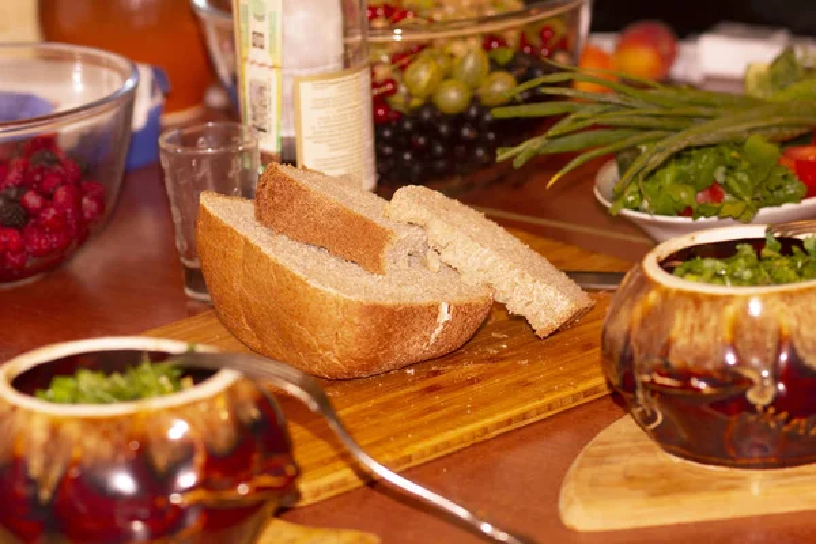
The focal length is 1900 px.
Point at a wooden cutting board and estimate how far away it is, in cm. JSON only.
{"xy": [442, 386], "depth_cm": 89.4}
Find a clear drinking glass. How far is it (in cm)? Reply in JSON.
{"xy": [201, 173], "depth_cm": 103.7}
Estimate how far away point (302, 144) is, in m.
1.046
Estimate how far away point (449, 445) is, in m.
0.839
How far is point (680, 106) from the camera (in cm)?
106.8
